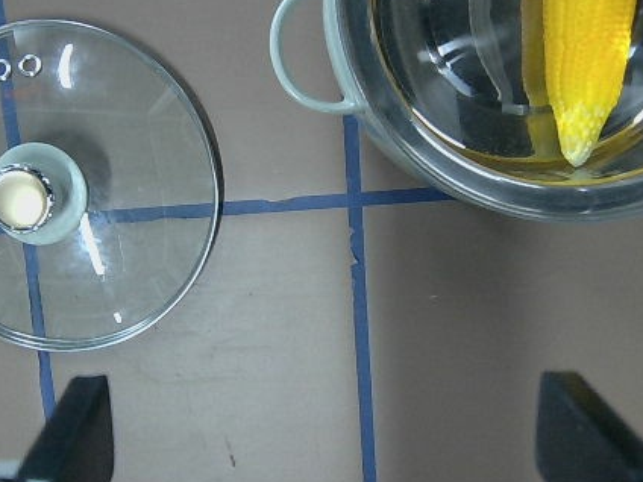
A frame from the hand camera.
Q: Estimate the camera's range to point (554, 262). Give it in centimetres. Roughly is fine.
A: Around 50 centimetres.
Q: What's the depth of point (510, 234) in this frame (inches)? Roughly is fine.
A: Around 20 inches.
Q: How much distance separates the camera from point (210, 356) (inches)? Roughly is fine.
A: Around 20 inches.
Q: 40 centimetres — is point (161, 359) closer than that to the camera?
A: No.
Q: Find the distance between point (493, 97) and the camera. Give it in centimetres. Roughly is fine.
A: Around 44 centimetres.
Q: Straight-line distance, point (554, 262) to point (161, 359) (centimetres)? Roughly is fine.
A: Around 29 centimetres.
